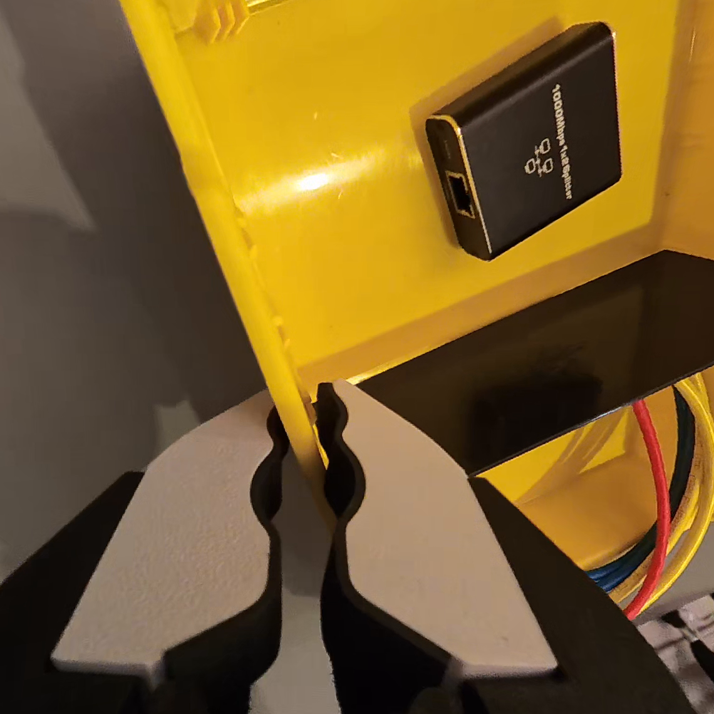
distance from camera to the point at (x=75, y=373) (centimetres): 17.9
which nearer the point at (x=275, y=98) vs the point at (x=91, y=517): point at (x=91, y=517)
the point at (x=214, y=35) distance to camera (centimetres): 14.2
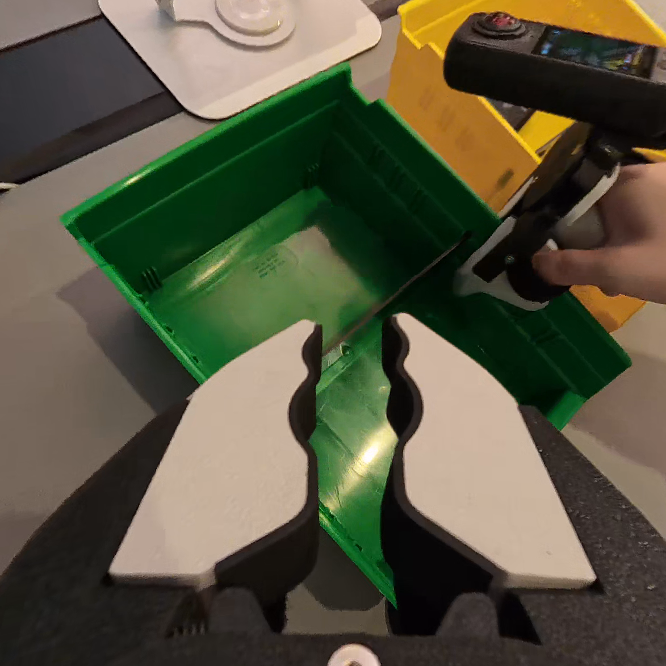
distance from camera to the point at (x=183, y=176) (centimetres): 28.6
which nearer the point at (x=225, y=573) vs the point at (x=27, y=22): point at (x=225, y=573)
the point at (x=389, y=101) distance to camera (centimetres): 42.3
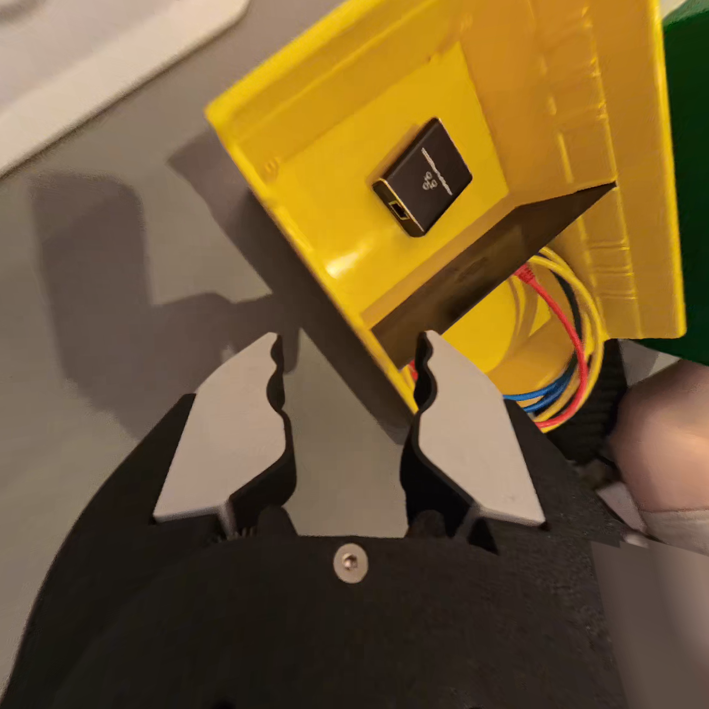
distance from camera to the point at (x=587, y=329) (centimetres): 26.1
which nearer the point at (x=611, y=319) vs the point at (x=404, y=34): point at (x=404, y=34)
the point at (x=46, y=293) distance to camera (centimetres): 17.6
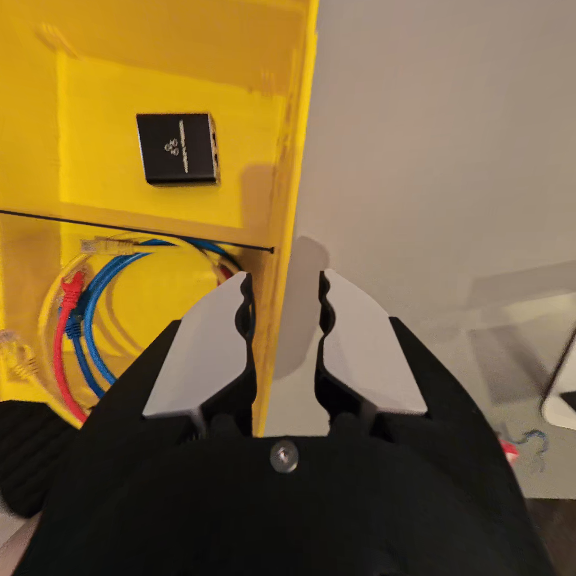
distance from camera to the point at (x=312, y=43) (centimetres): 12.1
the point at (x=345, y=206) distance to camera (centimetres): 23.3
